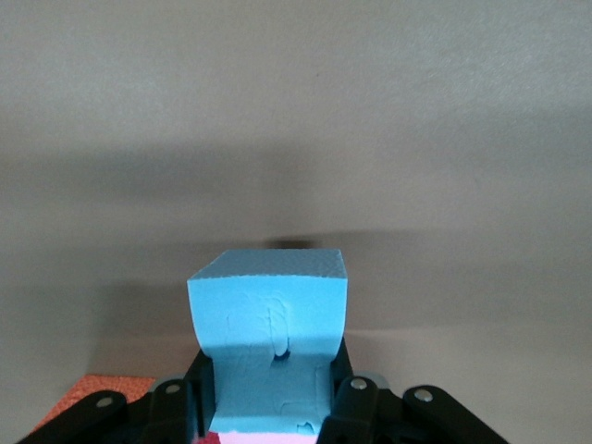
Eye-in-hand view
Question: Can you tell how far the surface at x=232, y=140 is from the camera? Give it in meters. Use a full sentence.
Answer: The z-distance from the camera to the surface at x=232, y=140 is 0.200 meters.

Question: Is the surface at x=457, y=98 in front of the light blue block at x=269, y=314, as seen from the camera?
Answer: nope

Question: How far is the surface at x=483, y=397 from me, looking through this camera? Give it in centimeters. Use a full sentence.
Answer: The distance from the camera to the surface at x=483, y=397 is 23.2 centimeters.

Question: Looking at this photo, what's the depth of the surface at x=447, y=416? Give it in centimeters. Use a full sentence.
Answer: Measured from the camera, the surface at x=447, y=416 is 9.7 centimeters away.

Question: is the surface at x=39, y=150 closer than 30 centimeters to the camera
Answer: yep

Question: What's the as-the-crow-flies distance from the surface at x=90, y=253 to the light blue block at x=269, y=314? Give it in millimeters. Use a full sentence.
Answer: The distance of the surface at x=90, y=253 from the light blue block at x=269, y=314 is about 156 millimeters.

